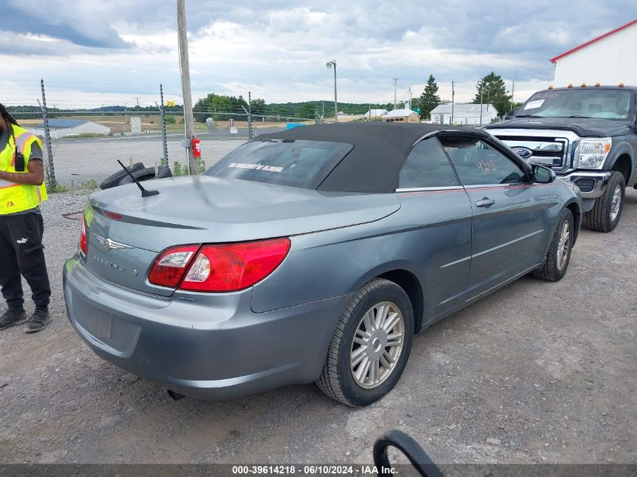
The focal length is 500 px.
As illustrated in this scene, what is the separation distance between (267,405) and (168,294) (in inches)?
41.7

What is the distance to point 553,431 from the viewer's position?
268 centimetres

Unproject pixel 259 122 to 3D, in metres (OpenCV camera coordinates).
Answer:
(-1.93, -3.81, 16.52)

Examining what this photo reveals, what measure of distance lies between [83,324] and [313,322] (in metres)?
1.30

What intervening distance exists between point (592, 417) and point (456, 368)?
844 millimetres

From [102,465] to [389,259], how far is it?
179 centimetres

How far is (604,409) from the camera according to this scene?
9.43ft

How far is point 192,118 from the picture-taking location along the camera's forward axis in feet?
34.1

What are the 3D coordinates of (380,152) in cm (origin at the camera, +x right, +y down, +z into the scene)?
(39, -55, 320)

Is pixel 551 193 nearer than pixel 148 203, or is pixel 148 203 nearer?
pixel 148 203

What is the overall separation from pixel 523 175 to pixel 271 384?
3.04 meters

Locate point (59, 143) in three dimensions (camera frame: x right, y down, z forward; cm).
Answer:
(-1067, -392, 2077)

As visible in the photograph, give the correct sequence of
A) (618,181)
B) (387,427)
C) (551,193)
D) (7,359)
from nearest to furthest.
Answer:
(387,427), (7,359), (551,193), (618,181)

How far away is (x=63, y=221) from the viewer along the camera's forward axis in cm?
761

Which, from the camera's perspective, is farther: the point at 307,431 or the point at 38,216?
the point at 38,216

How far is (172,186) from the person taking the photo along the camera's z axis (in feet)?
10.0

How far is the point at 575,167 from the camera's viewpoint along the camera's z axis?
678 cm

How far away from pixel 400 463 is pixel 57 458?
1703 millimetres

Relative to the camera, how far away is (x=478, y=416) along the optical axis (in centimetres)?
282

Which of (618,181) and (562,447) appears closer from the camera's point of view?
(562,447)

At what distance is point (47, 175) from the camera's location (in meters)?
10.7

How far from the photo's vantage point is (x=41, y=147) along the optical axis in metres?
3.98

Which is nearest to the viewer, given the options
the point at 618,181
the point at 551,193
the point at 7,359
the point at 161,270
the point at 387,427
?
the point at 161,270
